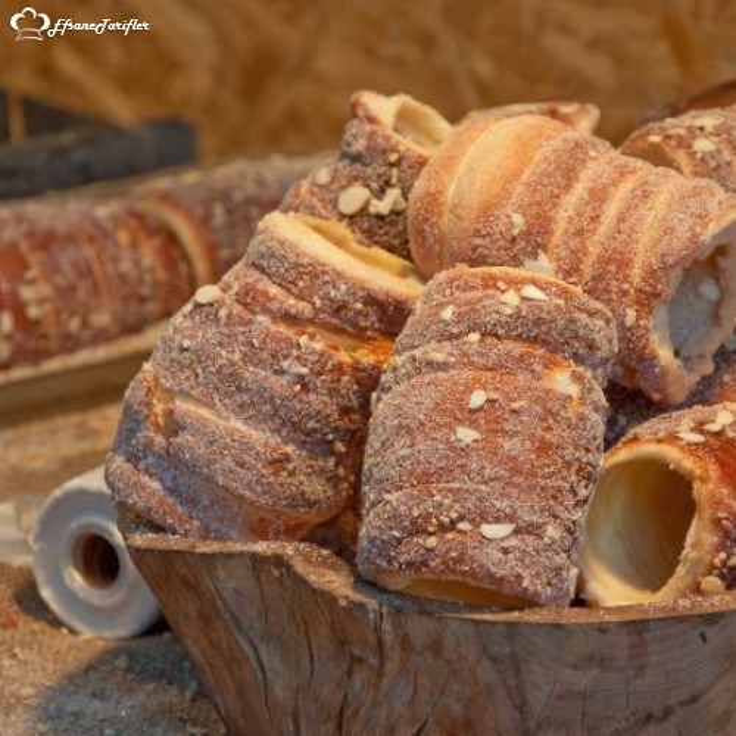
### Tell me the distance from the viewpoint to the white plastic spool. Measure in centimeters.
approx. 90.7 cm

